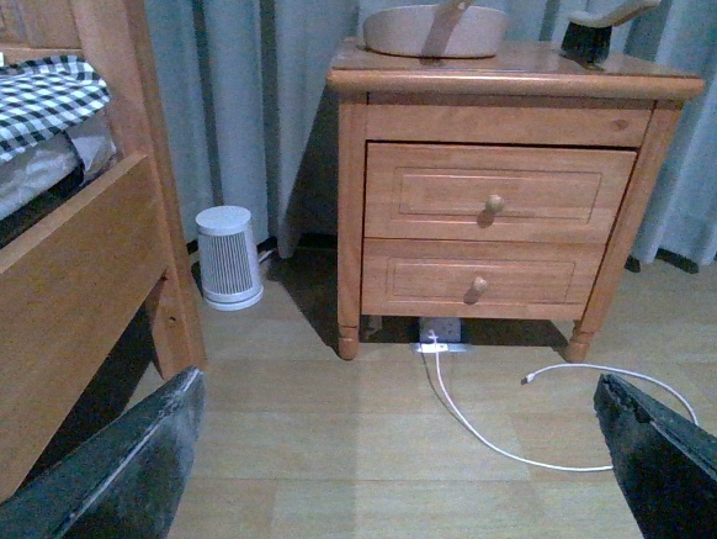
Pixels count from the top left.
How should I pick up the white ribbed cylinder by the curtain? Grip its sides, keeping it upright
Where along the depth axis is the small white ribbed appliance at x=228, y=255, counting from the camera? That's 37.8in.
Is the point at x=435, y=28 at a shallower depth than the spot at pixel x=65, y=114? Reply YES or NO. NO.
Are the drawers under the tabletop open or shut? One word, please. Shut
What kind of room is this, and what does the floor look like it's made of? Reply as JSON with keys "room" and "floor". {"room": "bedroom", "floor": "wood"}
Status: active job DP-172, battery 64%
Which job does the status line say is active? DP-172
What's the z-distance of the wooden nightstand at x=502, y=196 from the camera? It's about 28.4in away.
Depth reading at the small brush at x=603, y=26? 27.8in, roughly.
